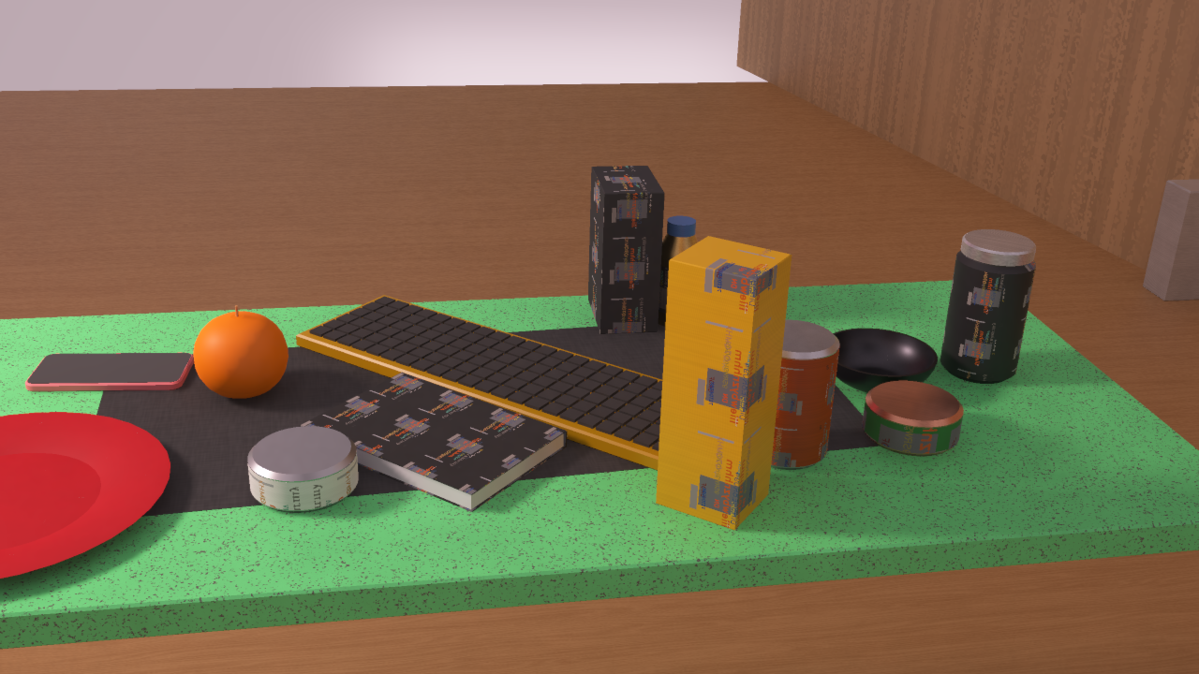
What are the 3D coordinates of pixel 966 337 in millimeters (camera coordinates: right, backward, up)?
(354, -1191, 0)

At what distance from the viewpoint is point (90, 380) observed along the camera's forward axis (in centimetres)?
114.2

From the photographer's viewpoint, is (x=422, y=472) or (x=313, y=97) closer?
(x=422, y=472)

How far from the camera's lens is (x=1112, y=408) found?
1.166 metres

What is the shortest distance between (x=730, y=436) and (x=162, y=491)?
1.450 feet

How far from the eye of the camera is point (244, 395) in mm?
1114

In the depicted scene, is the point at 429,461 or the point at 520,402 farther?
the point at 520,402

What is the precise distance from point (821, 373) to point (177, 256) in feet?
9.378

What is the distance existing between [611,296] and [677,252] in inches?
3.25

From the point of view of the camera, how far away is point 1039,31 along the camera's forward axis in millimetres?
3925

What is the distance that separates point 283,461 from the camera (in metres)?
0.967

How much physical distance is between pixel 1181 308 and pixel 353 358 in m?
2.820

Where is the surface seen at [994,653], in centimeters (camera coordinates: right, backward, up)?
(63.9, -199.7, -51.3)

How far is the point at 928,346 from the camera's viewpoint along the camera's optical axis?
3.939ft

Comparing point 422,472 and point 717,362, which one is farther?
point 422,472

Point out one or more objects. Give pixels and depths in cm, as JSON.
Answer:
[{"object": "box", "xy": [720, 378], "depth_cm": 91.7}]

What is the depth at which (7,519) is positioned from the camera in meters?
0.939

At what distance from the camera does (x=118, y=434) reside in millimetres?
1044
